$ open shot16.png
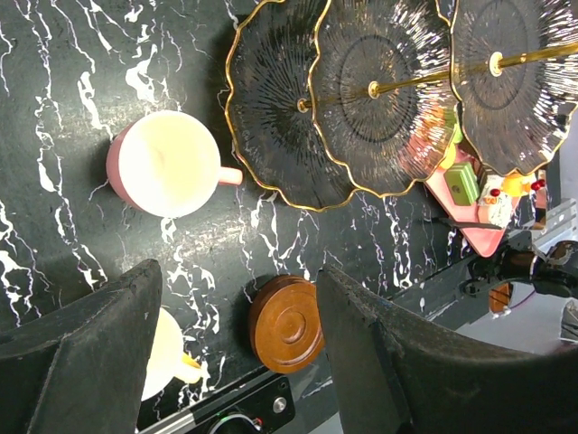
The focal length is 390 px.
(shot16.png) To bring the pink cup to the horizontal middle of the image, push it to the right.
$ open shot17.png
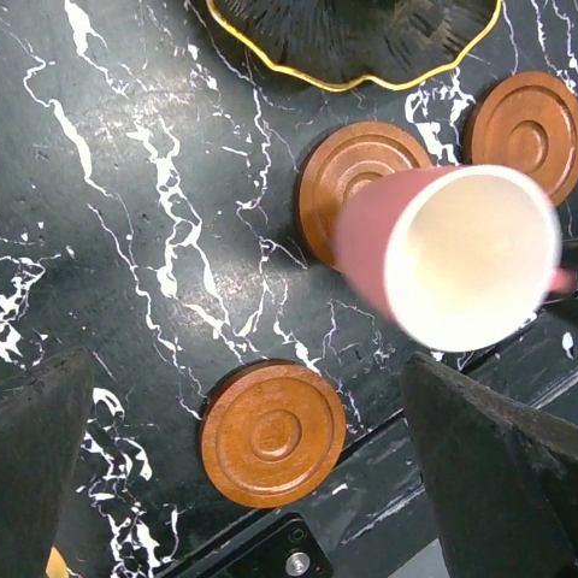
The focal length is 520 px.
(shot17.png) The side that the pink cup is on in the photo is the right.
